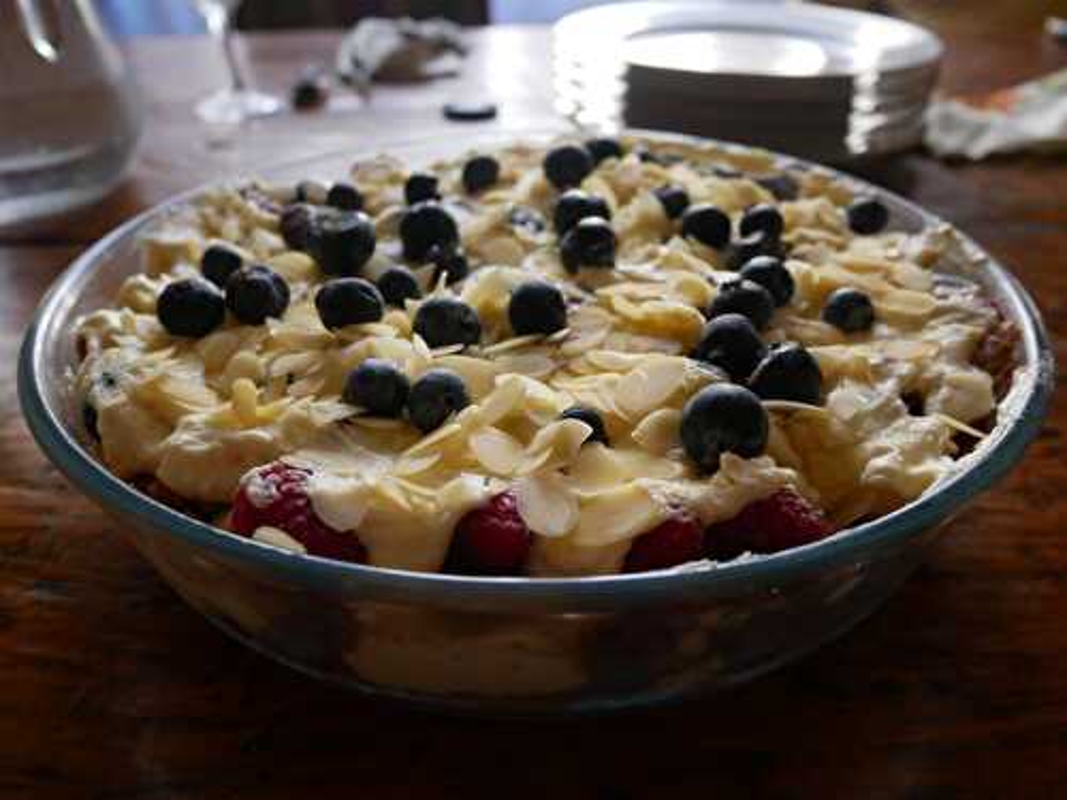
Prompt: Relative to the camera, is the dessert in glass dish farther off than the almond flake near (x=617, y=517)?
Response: yes

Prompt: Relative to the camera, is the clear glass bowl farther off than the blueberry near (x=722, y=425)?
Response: no

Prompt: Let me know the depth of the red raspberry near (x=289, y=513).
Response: 13.2 inches

